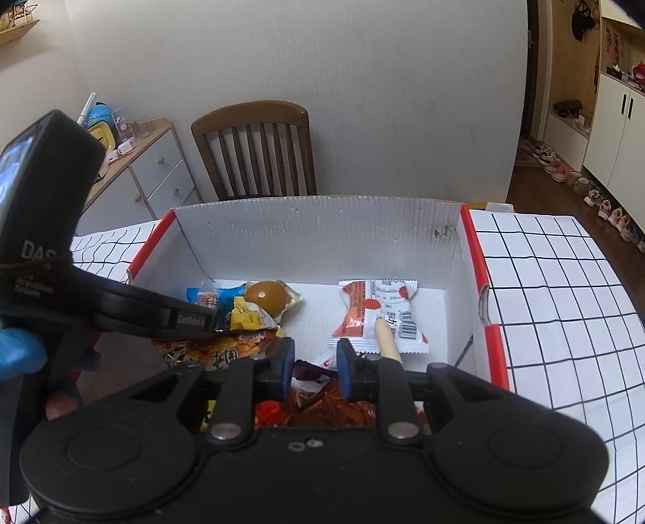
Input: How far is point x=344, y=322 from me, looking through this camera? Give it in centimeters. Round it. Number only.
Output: 23
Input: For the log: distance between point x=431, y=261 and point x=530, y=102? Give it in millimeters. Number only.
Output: 2865
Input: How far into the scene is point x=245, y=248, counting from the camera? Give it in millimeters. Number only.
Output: 294
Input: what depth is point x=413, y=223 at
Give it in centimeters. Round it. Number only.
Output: 24
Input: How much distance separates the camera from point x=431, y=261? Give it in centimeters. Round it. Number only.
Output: 26
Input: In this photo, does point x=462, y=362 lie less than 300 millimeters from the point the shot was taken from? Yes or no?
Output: yes
